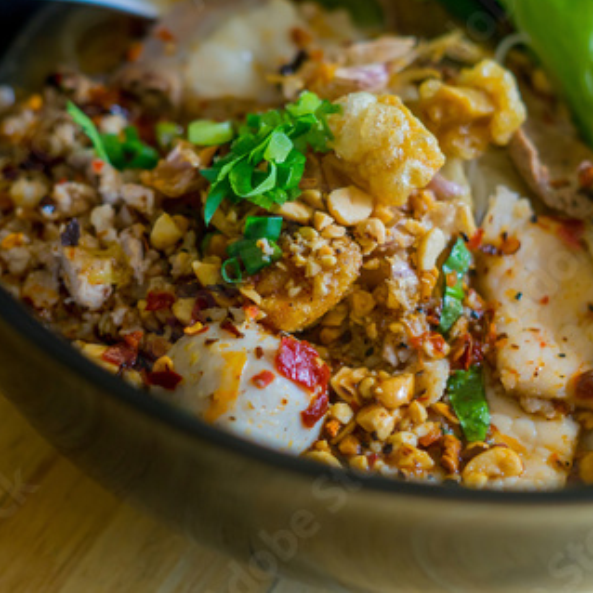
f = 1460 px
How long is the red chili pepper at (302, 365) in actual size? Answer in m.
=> 0.012 m
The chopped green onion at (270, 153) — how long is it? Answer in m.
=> 0.031 m
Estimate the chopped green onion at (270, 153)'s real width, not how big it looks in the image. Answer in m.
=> 0.017 m
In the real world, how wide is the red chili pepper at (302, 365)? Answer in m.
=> 0.007 m
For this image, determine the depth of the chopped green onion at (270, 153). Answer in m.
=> 0.271 m
